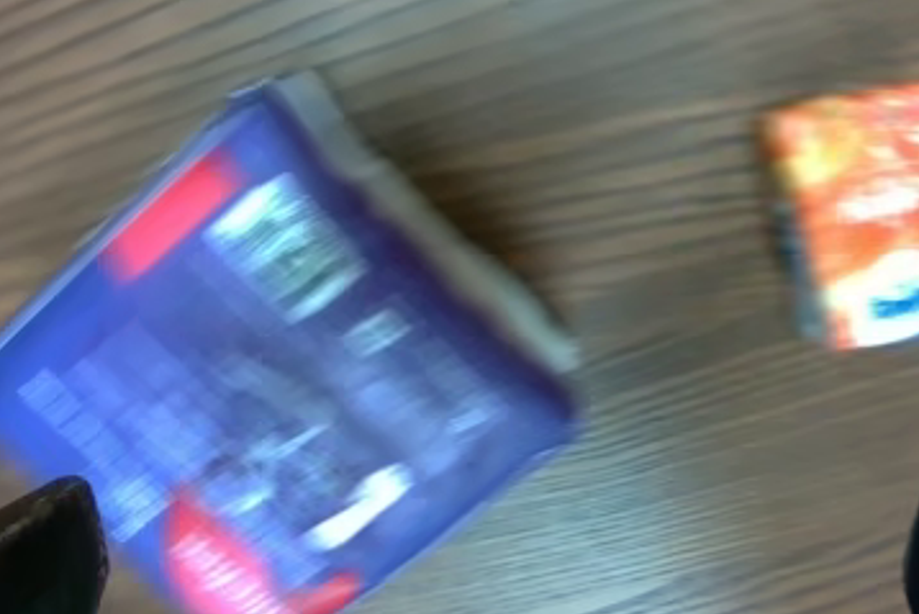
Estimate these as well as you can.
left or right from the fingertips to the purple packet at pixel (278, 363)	Left.
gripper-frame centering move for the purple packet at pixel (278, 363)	5 cm to the left, then 4 cm down.
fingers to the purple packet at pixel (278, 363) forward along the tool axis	9 cm.
